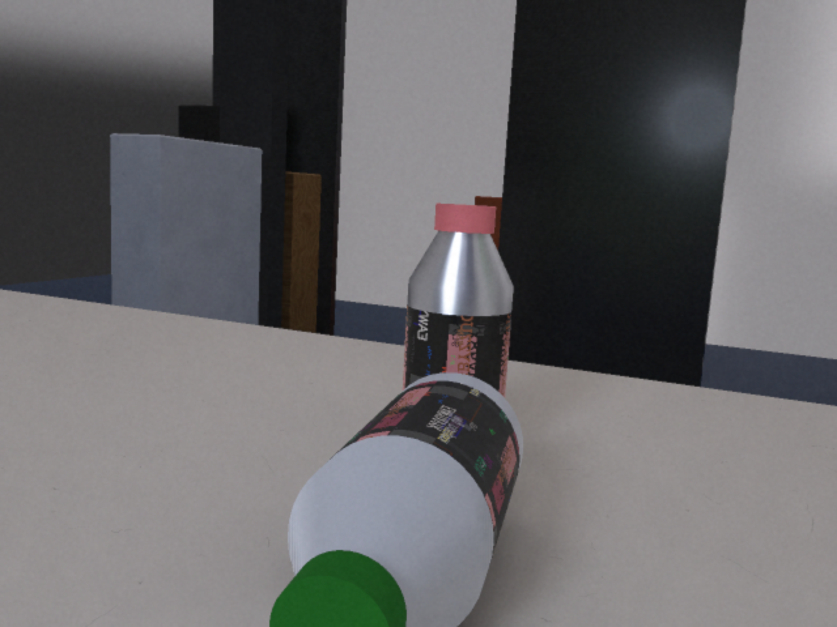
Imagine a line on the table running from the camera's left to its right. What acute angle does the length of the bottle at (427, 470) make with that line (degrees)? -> about 76°
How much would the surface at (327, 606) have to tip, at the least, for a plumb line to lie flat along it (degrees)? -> about 0°
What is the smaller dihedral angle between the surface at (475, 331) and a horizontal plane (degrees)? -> about 90°
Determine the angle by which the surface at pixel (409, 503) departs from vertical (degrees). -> about 52°
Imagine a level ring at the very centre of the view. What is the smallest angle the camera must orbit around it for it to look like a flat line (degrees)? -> about 9°
